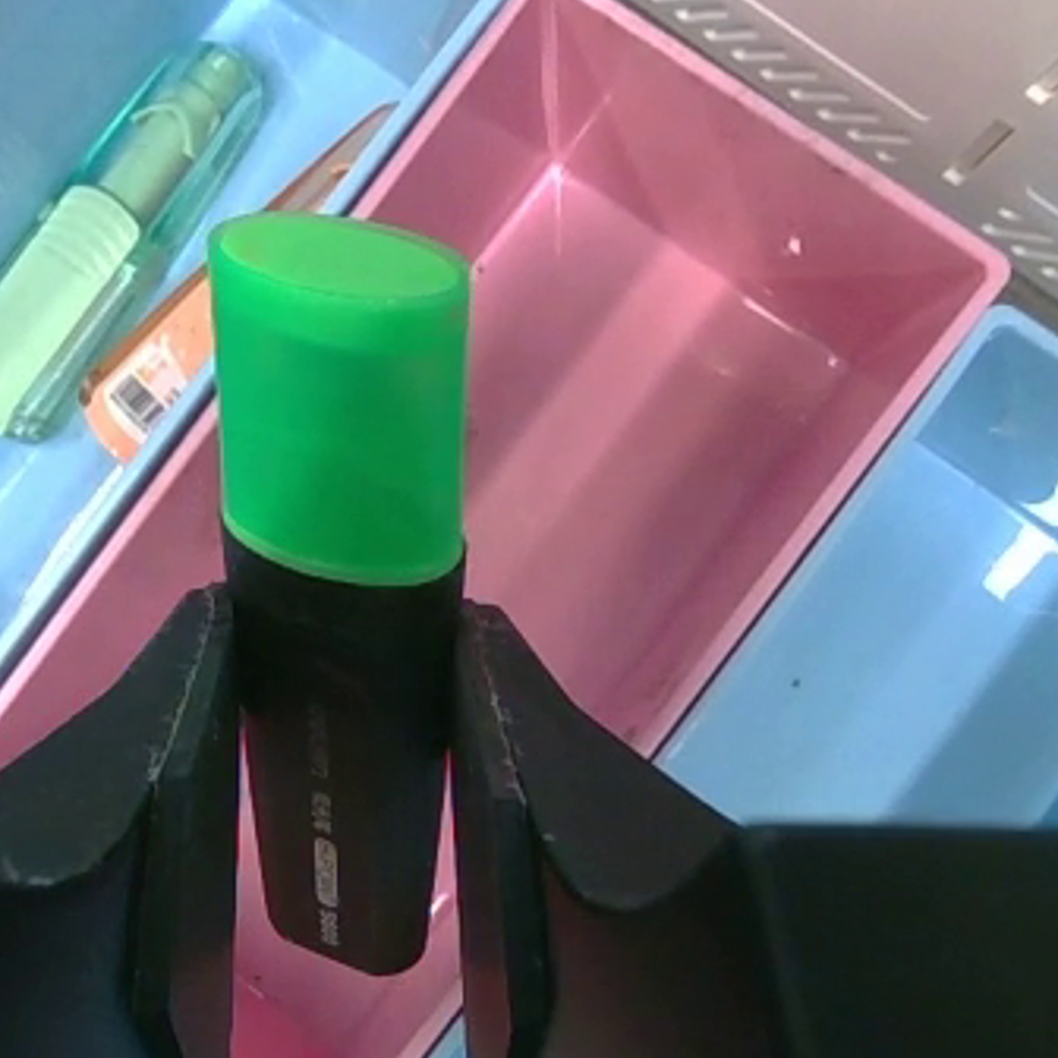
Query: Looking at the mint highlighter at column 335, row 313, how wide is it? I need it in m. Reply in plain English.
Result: The mint highlighter at column 335, row 313 measures 0.024 m across.
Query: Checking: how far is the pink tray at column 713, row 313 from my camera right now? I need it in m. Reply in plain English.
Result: Measured from the camera, the pink tray at column 713, row 313 is 0.226 m away.
